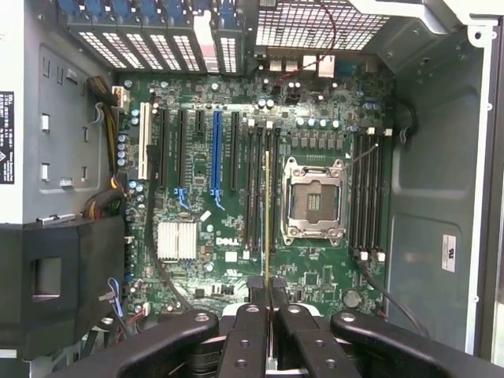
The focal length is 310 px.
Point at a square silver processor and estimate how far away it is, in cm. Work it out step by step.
Pixel: (313, 202)
Endpoints: (313, 238), (314, 166)
Size in pixels = √((314 - 313)² + (238 - 166)²) = 72 px
True size ≈ 8.4 cm
Distance from the camera = focal length · true size / size in pixels = 310 · 8.4 / 72 = 36.2 cm
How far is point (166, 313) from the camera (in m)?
0.367
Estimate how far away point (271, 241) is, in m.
0.367
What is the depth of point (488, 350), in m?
0.221
